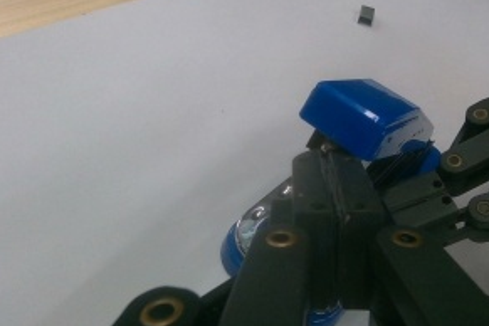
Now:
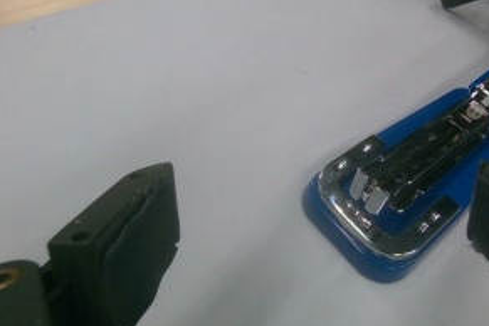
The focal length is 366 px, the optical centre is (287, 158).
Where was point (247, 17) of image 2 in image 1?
[160, 57]
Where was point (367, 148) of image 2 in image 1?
[286, 190]
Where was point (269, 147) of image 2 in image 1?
[184, 197]
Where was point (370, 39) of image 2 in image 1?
[289, 74]
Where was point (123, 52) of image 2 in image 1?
[15, 102]
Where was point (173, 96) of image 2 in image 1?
[75, 149]
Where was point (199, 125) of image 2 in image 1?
[104, 179]
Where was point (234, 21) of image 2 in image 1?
[146, 61]
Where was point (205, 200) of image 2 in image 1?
[110, 267]
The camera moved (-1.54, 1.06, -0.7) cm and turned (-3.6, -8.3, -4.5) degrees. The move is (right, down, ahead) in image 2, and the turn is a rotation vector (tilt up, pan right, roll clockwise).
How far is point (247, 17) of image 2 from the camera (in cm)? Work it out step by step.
Match in image 1: (160, 57)
Lens distortion: small
With the camera's turn undone = (160, 57) rotated by (3.6, 8.3, 4.5) degrees = (224, 29)
Disparity in x = 224 - 247 = -23 px
Pixels from centre = 224 - 287 = -63 px
Depth = (focal length * move right - pixels from centre * move ahead) / disparity = (366 * (-1.54) - (-63) * (-0.7)) / (-23) = (-563.64 - 44.1) / (-23) = -607.74 / (-23) = 26.4 cm
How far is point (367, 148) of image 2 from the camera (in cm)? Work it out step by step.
Match in image 1: (286, 190)
Lens distortion: small
With the camera's turn undone = (286, 190) rotated by (3.6, 8.3, 4.5) degrees = (338, 169)
Disparity in x = 338 - 367 = -29 px
Pixels from centre = 338 - 287 = 51 px
Depth = (focal length * move right - pixels from centre * move ahead) / disparity = (366 * (-1.54) - 51 * (-0.7)) / (-29) = (-563.64 - (-35.7)) / (-29) = -527.94 / (-29) = 18.2 cm
